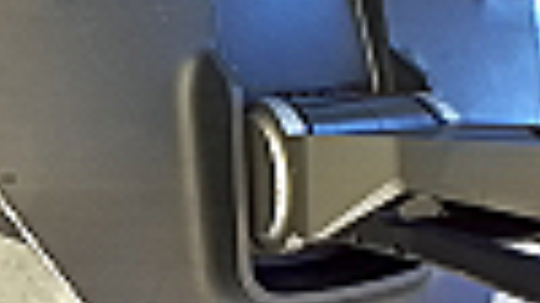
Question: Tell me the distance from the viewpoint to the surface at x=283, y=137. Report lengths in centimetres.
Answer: 36.9

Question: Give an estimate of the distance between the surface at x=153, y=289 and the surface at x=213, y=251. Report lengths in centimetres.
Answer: 5.6

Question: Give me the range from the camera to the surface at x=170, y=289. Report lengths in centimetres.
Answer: 40.3

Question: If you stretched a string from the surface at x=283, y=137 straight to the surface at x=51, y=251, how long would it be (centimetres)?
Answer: 20.0

